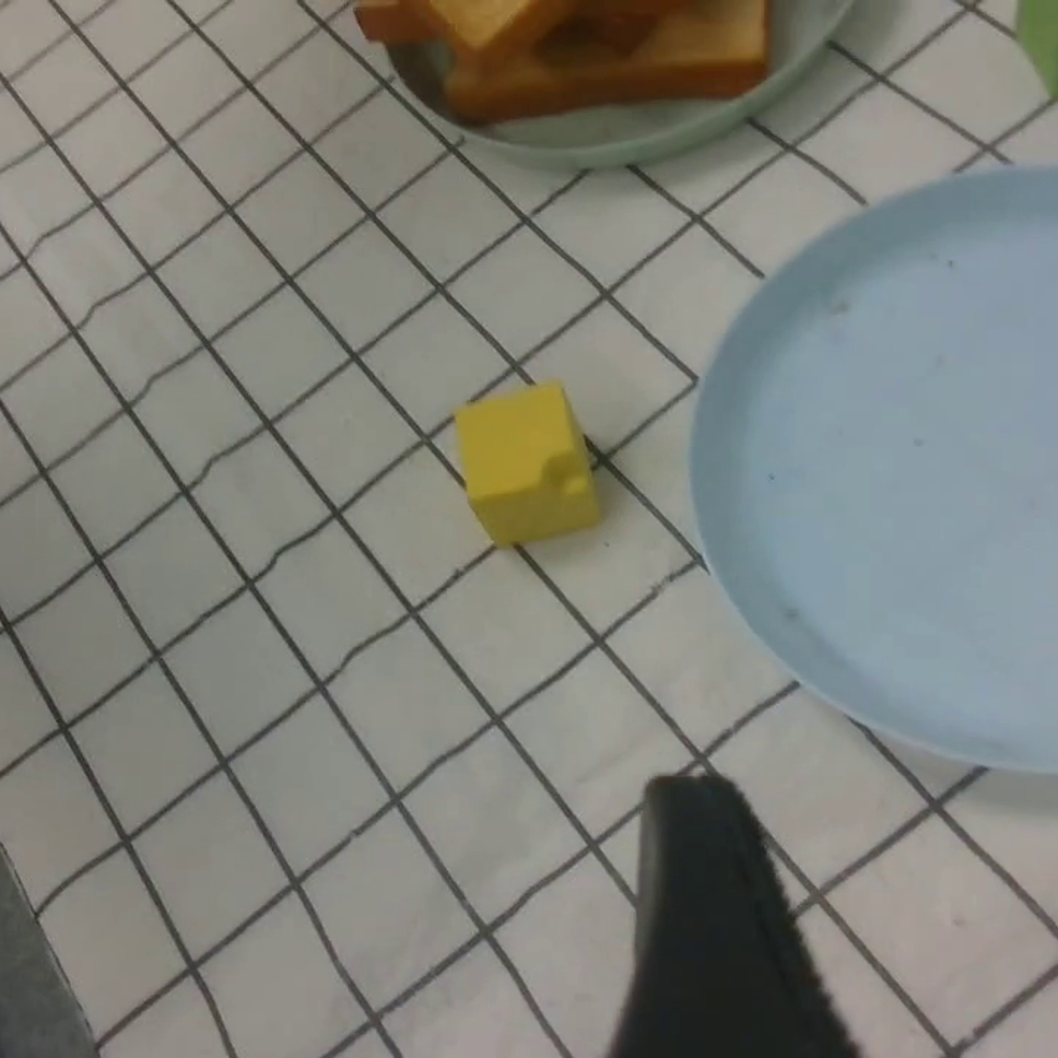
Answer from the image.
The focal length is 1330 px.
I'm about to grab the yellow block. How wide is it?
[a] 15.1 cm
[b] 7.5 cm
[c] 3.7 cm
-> c
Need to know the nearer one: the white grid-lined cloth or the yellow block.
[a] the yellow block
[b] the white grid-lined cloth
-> a
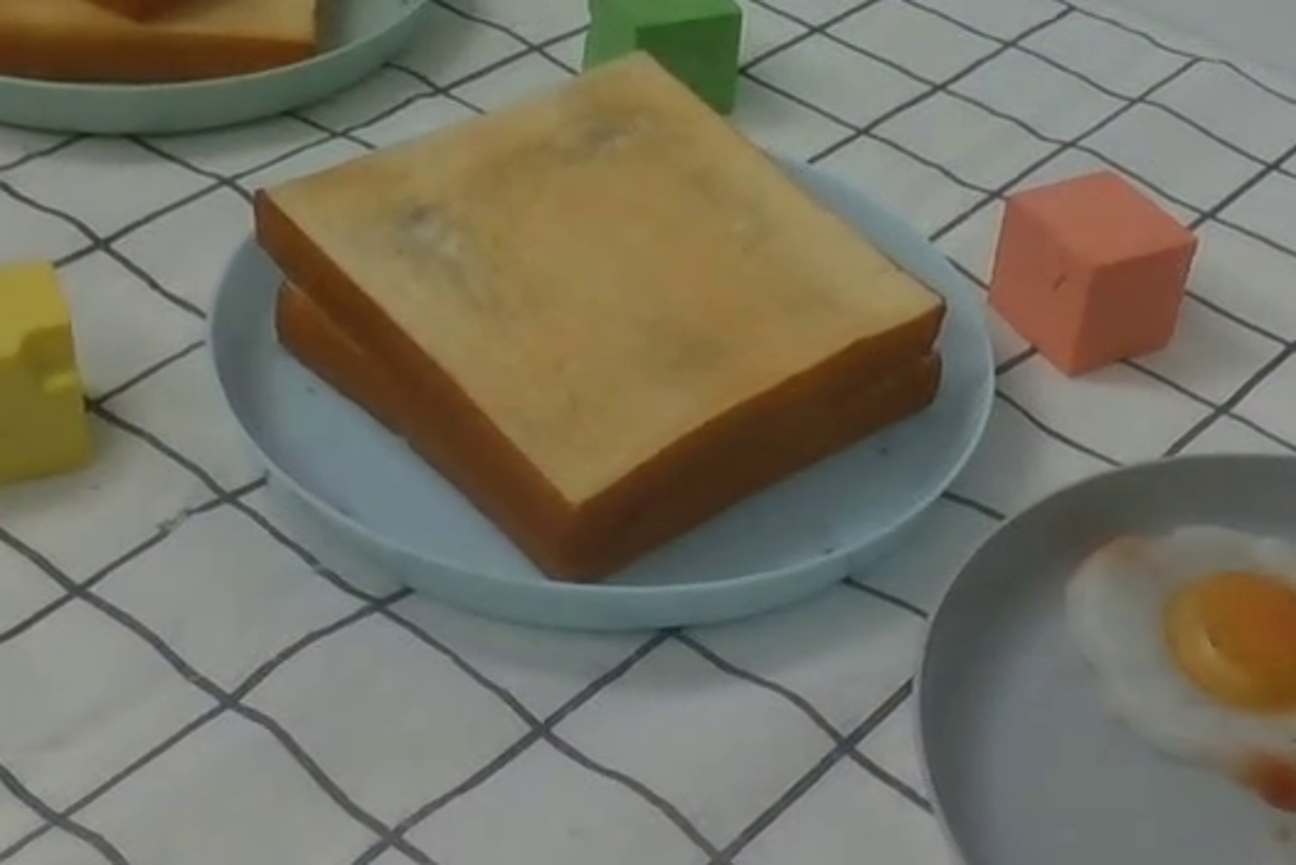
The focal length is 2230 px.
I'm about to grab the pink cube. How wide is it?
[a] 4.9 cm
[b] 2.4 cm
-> a
